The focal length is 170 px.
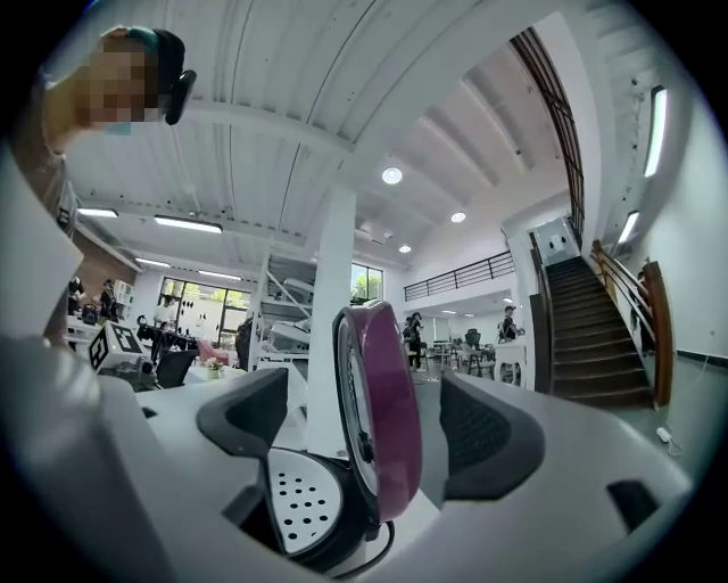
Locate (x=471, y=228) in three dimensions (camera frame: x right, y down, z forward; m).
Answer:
(4.341, -2.420, 6.051)

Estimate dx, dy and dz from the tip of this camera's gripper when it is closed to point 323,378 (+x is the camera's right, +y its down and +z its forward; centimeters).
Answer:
(-28.4, 60.4, 104.3)

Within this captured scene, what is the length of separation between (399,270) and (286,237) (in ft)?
21.495

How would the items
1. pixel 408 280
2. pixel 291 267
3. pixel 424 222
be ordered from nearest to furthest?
1. pixel 291 267
2. pixel 424 222
3. pixel 408 280

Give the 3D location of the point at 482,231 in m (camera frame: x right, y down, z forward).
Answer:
(4.575, -2.176, 5.649)

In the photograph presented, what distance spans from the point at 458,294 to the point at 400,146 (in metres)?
5.408

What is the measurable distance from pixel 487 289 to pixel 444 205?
145.33 inches

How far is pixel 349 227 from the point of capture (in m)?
1.556

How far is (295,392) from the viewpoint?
152.5 centimetres

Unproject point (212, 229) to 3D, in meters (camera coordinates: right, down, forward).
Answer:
(-2.254, -0.878, 1.993)

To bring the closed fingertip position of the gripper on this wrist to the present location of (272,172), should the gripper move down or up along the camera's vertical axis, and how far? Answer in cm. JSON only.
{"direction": "up", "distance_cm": 140.8}

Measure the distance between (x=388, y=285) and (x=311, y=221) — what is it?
599.9cm

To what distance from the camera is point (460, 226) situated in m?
6.490

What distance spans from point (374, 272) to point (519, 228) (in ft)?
21.019

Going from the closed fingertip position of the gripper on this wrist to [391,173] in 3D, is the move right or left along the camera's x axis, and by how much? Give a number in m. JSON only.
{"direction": "right", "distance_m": 0.752}

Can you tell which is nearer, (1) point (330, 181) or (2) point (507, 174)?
(1) point (330, 181)

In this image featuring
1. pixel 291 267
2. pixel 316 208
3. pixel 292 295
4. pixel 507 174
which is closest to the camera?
pixel 292 295

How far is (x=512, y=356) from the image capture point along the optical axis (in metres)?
1.660

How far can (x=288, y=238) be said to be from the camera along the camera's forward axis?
2890 millimetres

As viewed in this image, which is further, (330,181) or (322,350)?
(330,181)

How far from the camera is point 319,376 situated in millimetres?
1148

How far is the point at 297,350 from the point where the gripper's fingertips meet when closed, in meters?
1.476

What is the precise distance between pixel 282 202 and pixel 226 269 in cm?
322.3

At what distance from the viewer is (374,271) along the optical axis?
8.370 metres

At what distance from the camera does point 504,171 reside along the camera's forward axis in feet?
14.354

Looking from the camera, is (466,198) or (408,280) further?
(408,280)

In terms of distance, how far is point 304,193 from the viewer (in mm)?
2009
